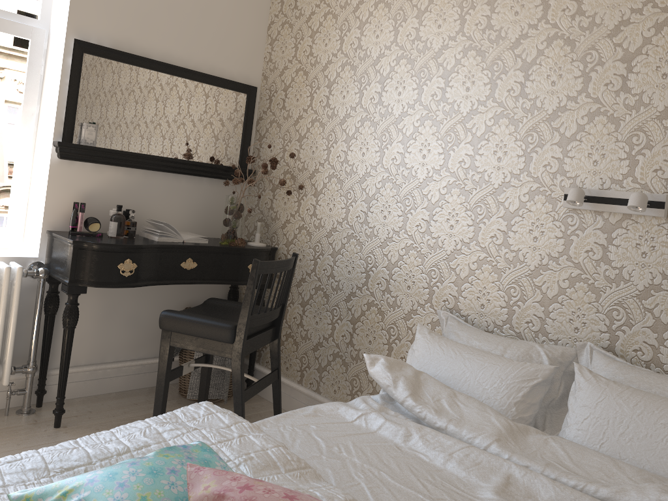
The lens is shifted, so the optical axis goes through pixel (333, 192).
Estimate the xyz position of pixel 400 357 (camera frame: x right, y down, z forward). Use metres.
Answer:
(0.29, 0.72, 2.51)

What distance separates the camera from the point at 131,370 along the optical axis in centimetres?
303

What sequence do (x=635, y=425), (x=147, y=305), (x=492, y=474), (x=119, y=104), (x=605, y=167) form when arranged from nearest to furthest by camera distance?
1. (x=492, y=474)
2. (x=635, y=425)
3. (x=605, y=167)
4. (x=119, y=104)
5. (x=147, y=305)

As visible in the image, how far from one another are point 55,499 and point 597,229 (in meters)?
1.73

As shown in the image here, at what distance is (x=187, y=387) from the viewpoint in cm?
301

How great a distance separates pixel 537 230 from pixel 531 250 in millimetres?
76

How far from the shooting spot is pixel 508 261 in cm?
218

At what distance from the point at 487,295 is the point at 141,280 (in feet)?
4.97

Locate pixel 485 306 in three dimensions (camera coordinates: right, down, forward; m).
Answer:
(0.59, 0.44, 2.23)

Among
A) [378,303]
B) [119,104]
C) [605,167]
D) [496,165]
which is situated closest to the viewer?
[605,167]

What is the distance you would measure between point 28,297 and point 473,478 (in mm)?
2178

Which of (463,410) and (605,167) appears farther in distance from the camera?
(605,167)

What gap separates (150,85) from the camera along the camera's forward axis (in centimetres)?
299

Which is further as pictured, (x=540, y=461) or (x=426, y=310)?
(x=426, y=310)

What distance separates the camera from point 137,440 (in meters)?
1.32

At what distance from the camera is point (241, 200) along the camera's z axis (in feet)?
10.2

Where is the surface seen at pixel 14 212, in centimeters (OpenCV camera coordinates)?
(-157, 10, 282)

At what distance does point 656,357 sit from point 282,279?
1.43 metres

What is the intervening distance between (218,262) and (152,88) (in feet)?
3.18

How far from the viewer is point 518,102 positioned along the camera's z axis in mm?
2209

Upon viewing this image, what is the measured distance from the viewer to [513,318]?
214cm

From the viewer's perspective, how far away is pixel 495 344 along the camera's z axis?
201 centimetres

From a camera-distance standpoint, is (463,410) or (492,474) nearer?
(492,474)
